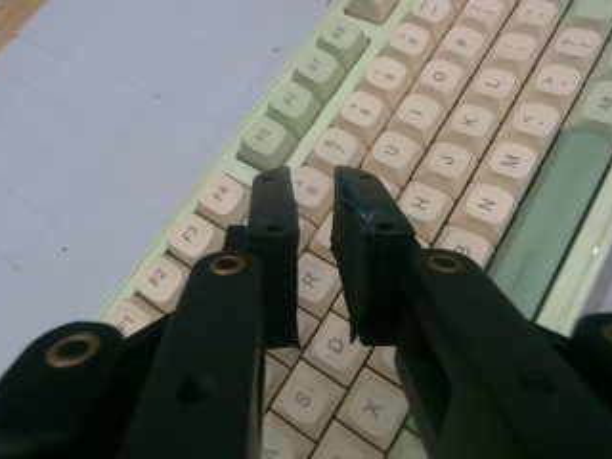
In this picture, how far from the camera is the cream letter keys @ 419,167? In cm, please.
The depth is 15.3 cm.
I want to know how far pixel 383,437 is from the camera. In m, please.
Pixel 383,437 sits about 0.120 m away.
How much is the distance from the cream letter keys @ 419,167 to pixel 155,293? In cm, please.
Around 10.5 cm, point to point.
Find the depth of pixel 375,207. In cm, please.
Looks like 9.1 cm.
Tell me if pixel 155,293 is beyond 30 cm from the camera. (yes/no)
no
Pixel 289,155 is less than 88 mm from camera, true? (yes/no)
no
